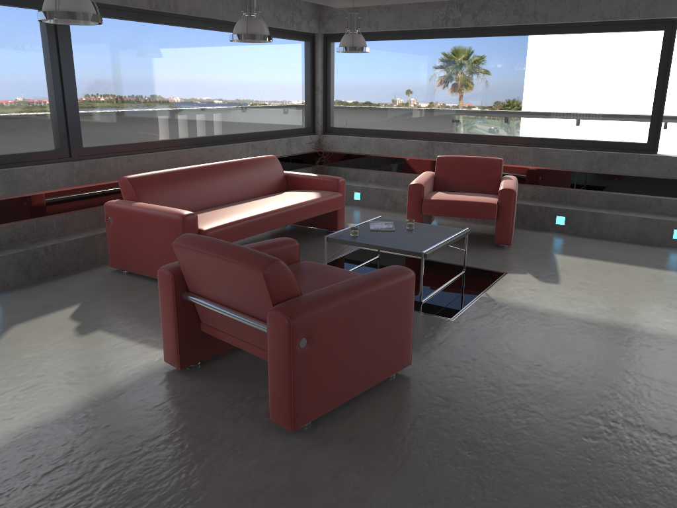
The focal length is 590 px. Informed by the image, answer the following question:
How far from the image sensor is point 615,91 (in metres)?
7.04

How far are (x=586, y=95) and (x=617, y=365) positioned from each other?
4.56m

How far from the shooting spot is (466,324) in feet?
14.3

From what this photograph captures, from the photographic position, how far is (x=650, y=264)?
5.93m

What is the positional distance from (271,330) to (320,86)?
6.84 m

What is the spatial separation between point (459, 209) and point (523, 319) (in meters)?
2.14

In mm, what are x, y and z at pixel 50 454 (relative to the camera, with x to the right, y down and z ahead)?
(-1370, 951, 2789)

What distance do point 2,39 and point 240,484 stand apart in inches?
180

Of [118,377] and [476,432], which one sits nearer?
[476,432]

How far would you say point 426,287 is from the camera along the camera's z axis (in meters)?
5.18

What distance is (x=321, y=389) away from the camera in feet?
9.80

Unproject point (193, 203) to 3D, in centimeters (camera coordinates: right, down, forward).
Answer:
(-146, -51, 591)

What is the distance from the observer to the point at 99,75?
5.96 meters

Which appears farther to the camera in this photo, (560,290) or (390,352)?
(560,290)

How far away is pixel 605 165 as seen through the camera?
7111 millimetres

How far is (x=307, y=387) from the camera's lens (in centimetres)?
290

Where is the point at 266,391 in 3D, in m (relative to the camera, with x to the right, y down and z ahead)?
(-0.41, 0.79, 3.38)

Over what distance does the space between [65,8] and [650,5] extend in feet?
19.8

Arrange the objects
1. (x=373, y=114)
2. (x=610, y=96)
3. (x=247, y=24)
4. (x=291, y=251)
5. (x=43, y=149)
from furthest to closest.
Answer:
(x=373, y=114), (x=610, y=96), (x=43, y=149), (x=247, y=24), (x=291, y=251)

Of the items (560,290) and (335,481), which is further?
(560,290)

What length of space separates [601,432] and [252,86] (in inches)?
251

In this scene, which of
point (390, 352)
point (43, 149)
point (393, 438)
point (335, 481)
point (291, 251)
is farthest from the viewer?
point (43, 149)

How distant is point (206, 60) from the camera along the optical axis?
7154 mm
